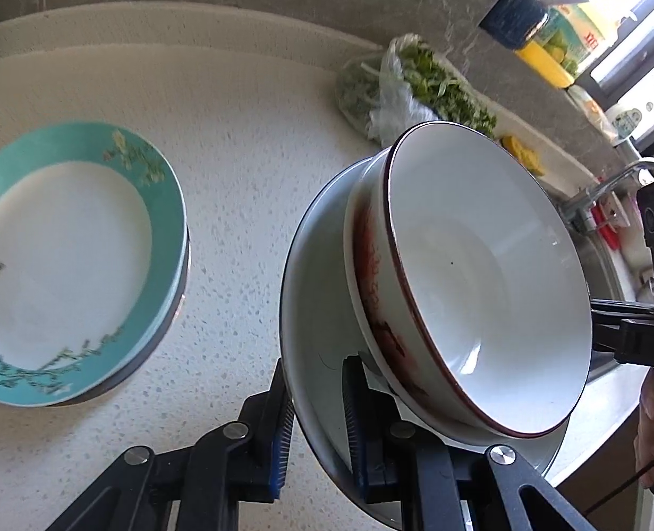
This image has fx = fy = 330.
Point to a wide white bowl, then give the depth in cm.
316,310, 10.5 centimeters
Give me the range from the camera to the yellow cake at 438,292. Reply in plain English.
I'd need a view that shows the yellow cake, and this one doesn't.
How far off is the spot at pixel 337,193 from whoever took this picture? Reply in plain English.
That's 11.8 centimeters.
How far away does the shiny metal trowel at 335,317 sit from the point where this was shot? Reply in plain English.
This photo doesn't show any shiny metal trowel.
